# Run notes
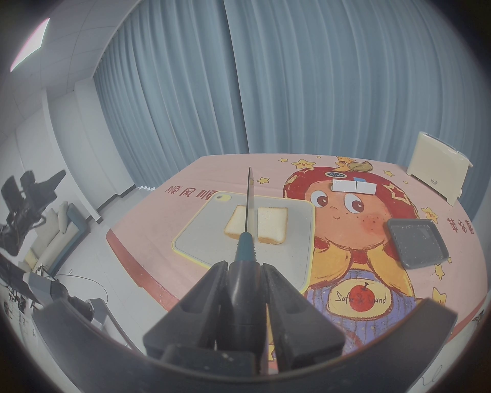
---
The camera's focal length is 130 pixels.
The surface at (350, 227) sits 0.204m from the camera.
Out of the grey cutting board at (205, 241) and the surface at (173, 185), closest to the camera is the grey cutting board at (205, 241).
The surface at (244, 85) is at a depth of 0.768m.
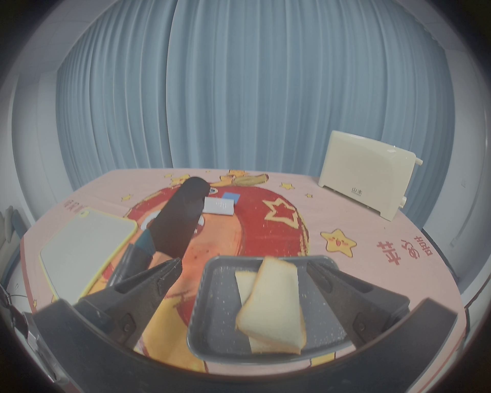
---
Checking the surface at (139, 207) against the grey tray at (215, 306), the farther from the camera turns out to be the surface at (139, 207).
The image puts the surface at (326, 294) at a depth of 0.068m.
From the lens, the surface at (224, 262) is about 0.147m away.
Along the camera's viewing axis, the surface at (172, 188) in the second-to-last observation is 0.452m out.
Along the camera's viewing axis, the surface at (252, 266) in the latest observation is 0.145m out.
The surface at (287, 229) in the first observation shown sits 0.230m from the camera.
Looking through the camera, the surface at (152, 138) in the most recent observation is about 0.894m away.
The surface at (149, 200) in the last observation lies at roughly 0.273m from the camera.
